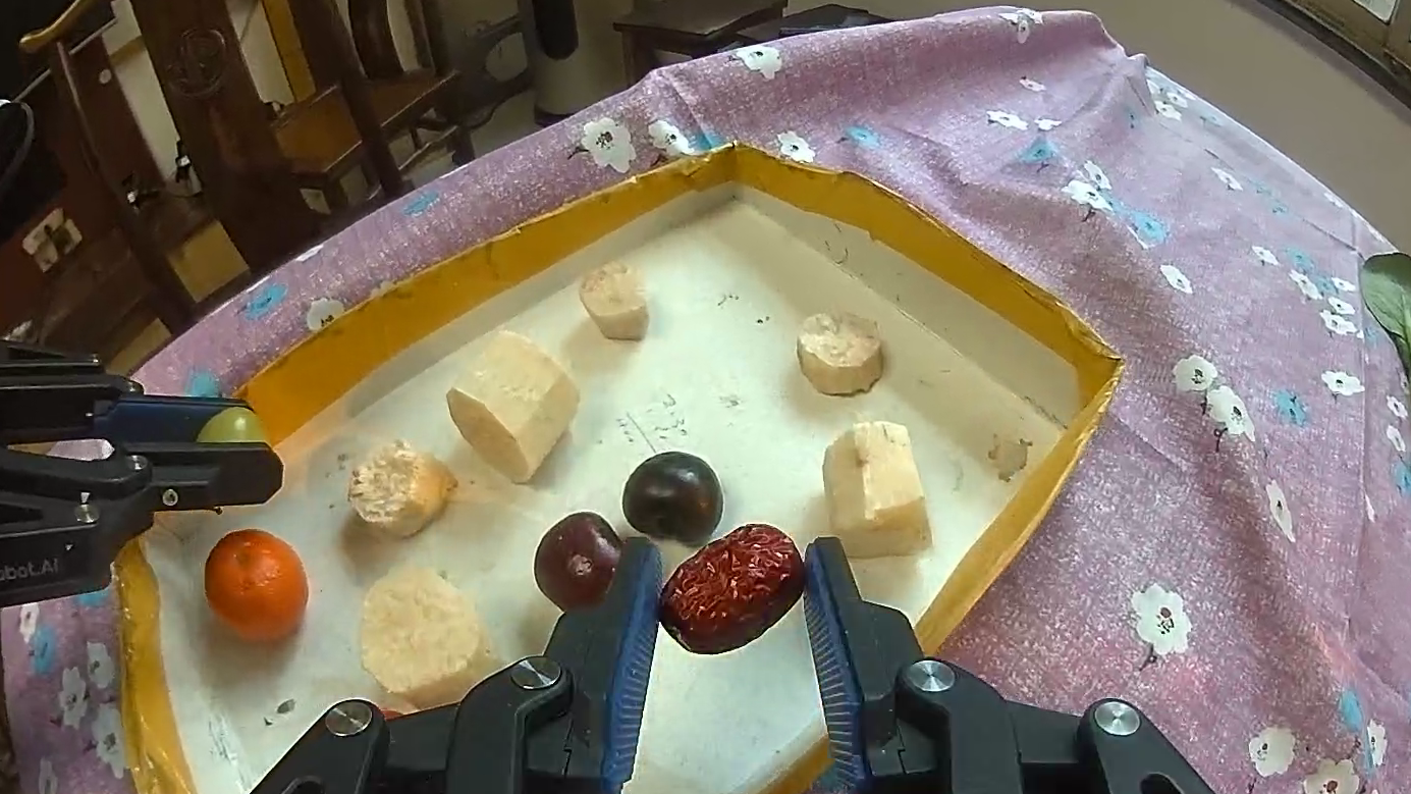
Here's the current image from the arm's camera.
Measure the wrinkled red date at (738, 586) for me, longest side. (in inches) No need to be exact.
1 inch
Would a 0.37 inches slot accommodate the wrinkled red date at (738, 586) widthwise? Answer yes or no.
no
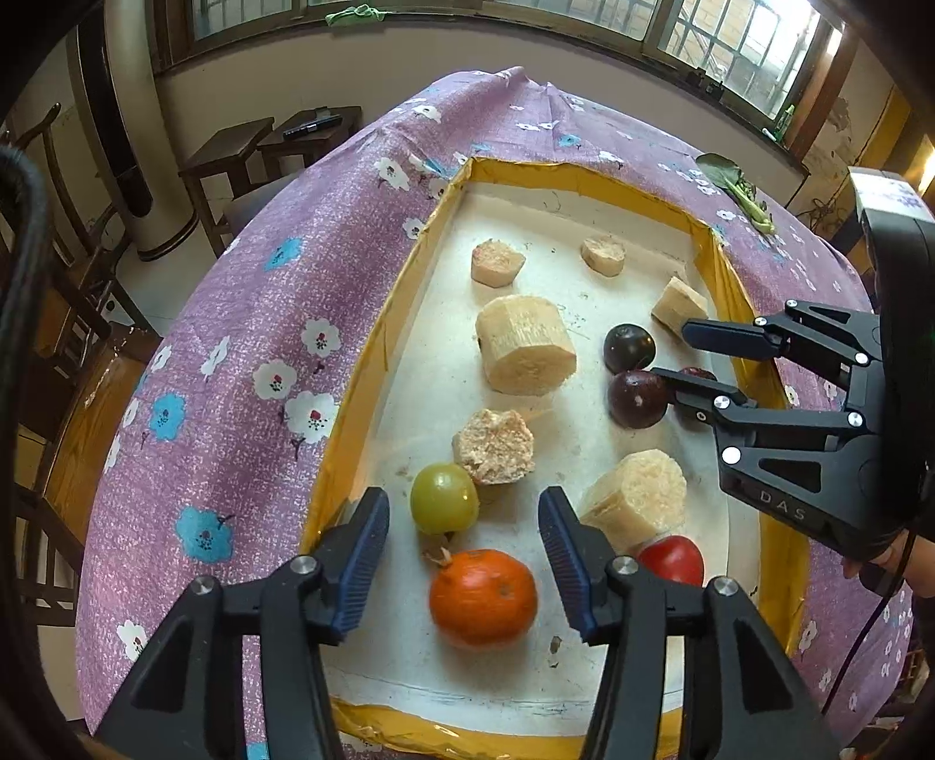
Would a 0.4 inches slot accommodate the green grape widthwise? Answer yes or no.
no
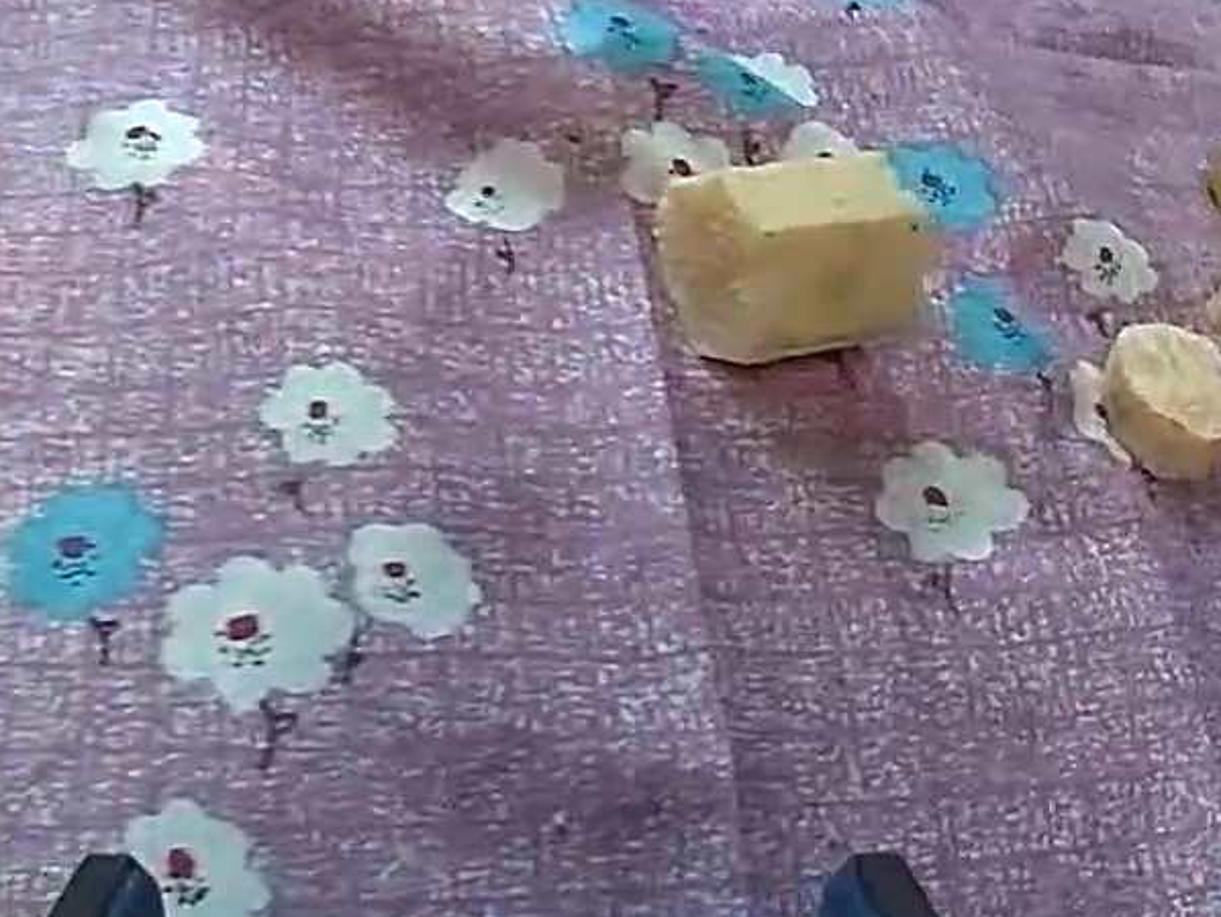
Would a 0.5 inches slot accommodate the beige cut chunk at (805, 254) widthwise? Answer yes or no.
no
